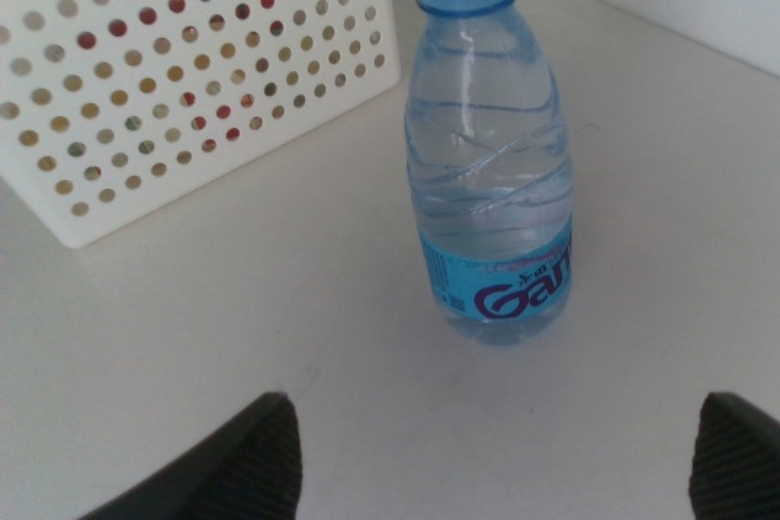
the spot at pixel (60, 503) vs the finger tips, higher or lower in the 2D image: lower
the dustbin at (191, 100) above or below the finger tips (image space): above
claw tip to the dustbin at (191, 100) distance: 0.318 metres
